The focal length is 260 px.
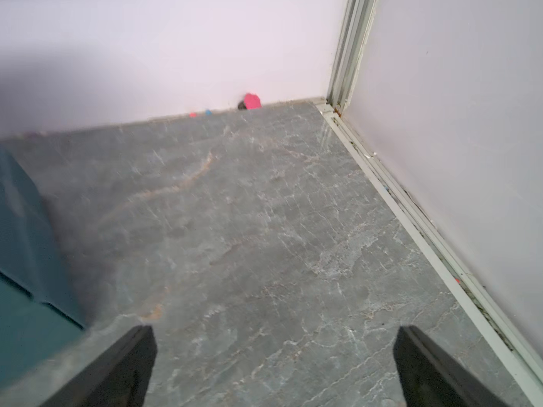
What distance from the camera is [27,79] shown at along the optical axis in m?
0.353

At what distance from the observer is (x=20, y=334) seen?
195 millimetres

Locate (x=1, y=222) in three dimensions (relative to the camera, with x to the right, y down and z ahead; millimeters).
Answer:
(-201, 13, 193)

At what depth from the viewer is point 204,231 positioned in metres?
0.321

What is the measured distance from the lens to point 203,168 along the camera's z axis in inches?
15.20

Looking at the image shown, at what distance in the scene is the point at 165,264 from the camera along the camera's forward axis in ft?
0.961

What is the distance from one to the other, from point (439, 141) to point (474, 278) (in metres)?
0.182

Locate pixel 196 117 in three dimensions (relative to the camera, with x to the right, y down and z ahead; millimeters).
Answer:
(-134, -145, 463)

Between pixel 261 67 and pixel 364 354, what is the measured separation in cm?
41.7

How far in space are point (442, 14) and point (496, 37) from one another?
8.3cm

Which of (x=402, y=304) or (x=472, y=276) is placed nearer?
(x=402, y=304)

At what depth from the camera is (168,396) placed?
22.4 centimetres

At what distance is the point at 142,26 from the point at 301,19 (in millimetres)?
238

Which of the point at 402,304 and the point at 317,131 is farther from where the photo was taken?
the point at 317,131

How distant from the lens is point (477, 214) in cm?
34.9

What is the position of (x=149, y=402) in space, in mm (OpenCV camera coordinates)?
(-101, 154, 220)

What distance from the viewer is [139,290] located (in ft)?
0.899

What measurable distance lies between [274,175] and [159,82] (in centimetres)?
23.1

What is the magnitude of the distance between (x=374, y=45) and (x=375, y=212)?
0.952 feet

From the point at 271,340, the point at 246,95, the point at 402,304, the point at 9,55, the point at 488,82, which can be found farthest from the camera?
the point at 246,95

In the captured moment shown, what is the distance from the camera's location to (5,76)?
34.3cm

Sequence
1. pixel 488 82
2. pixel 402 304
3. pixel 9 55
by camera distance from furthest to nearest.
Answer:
1. pixel 9 55
2. pixel 488 82
3. pixel 402 304

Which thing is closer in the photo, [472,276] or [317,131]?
[472,276]
